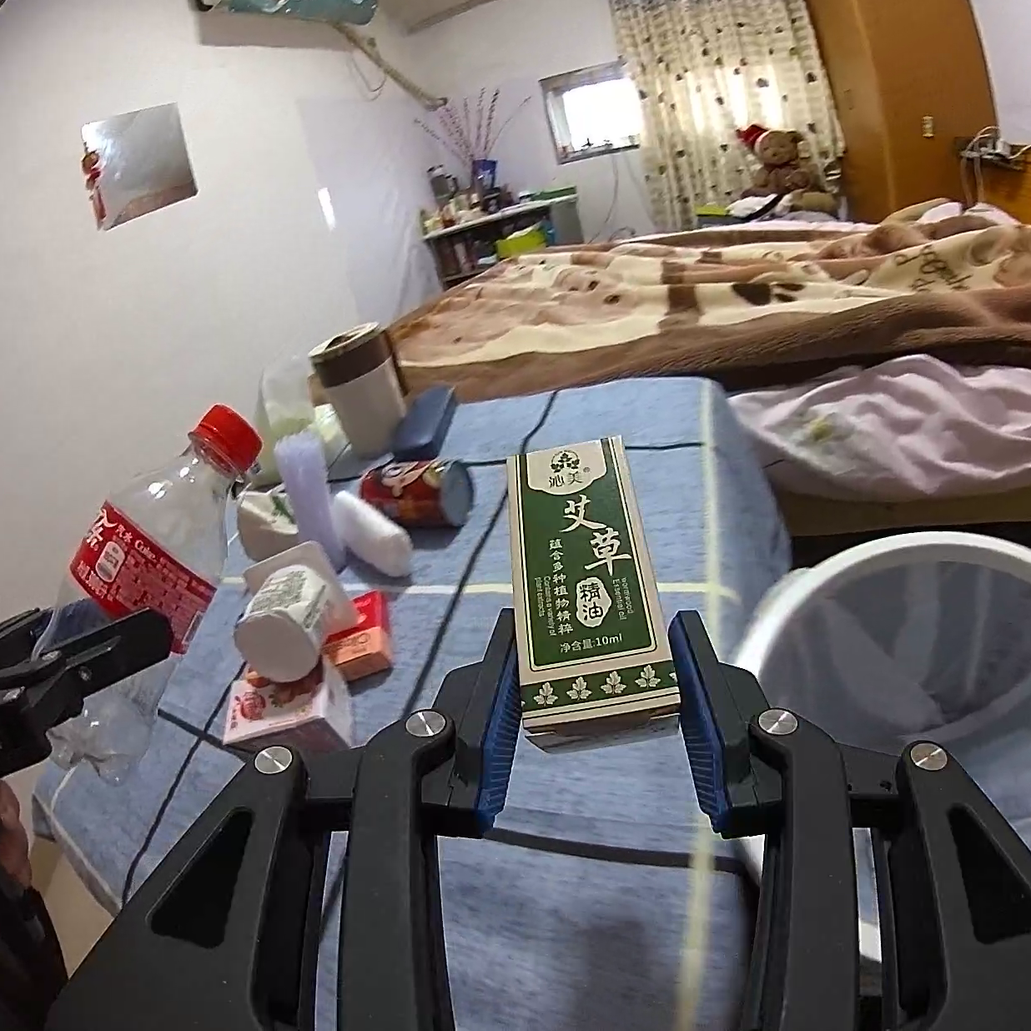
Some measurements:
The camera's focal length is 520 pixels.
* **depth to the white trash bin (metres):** 0.258
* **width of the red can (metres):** 0.049
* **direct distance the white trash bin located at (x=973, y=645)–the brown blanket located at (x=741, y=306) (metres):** 0.738
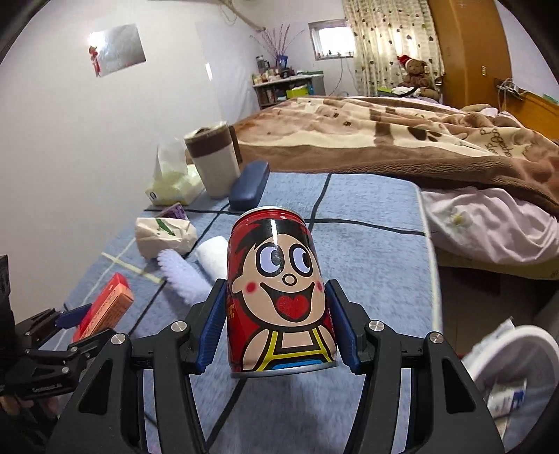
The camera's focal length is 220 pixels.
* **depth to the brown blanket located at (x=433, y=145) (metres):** 0.510
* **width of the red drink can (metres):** 0.045
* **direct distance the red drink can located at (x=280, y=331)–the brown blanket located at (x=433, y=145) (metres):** 0.740
